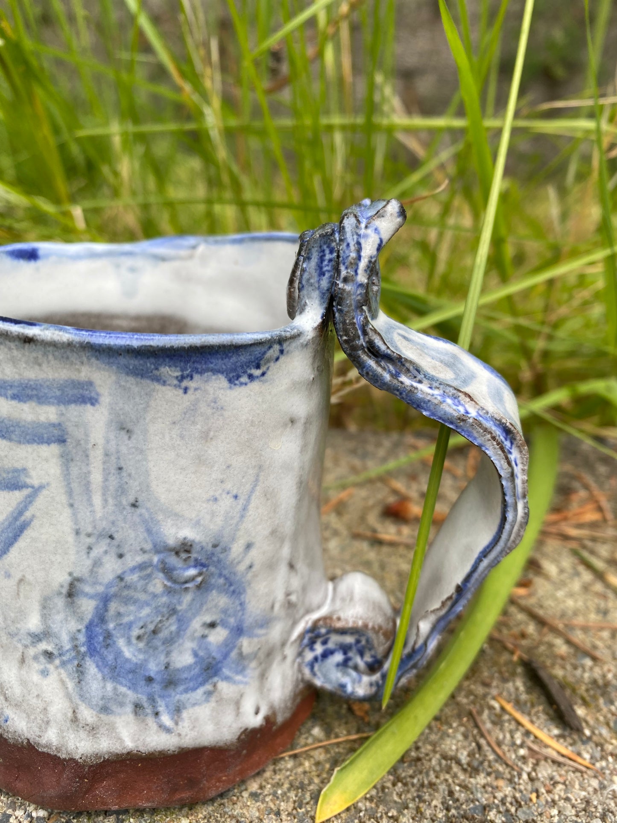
> width of the dry grass stem @ (x=323, y=744)? [mm]
About 1 millimeter
> Measure longest side of the curved handle @ (x=440, y=402). [mm]
About 86 millimeters
